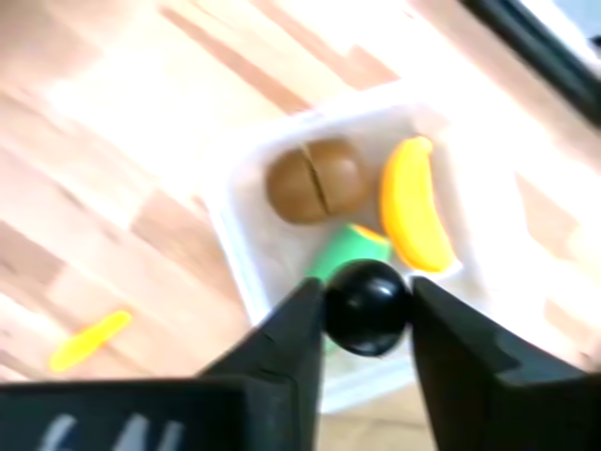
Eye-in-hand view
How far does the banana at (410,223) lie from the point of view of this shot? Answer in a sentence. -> The estimated depth of the banana at (410,223) from the camera is 10.6 inches.
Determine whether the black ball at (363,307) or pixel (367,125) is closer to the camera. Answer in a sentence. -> The black ball at (363,307) and pixel (367,125) differ in depth, and the closer of them is the black ball at (363,307).
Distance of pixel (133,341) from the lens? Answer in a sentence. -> The camera is separated from pixel (133,341) by 12.2 inches.
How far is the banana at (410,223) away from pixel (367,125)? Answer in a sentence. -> Between the banana at (410,223) and pixel (367,125), the distance is 3.1 inches.
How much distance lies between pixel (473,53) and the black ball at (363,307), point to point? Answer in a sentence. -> A straight line from pixel (473,53) to the black ball at (363,307) would be 10.7 inches long.
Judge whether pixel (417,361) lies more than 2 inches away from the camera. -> yes
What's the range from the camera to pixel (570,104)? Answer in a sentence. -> The camera's distance to pixel (570,104) comes out to 11.8 inches.
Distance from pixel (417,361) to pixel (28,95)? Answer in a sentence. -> Taking depth into account, pixel (28,95) and pixel (417,361) are 12.1 inches apart.
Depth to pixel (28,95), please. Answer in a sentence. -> Measured from the camera, pixel (28,95) is 11.2 inches away.
